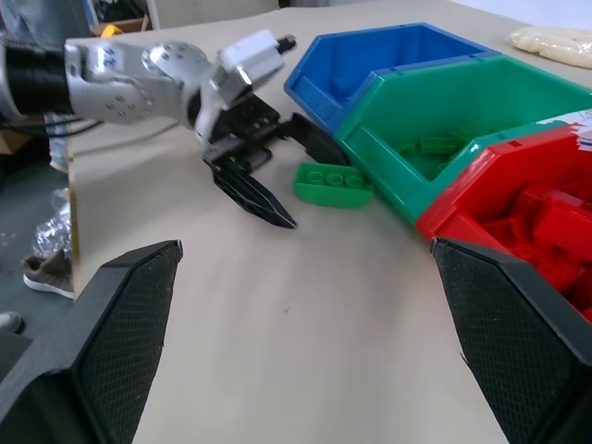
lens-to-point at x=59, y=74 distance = 28.4 cm
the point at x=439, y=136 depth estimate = 35.4 cm
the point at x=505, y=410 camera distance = 7.1 cm
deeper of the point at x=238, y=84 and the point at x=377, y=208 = The point at x=377, y=208
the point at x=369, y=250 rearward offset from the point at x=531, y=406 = 19.5 cm
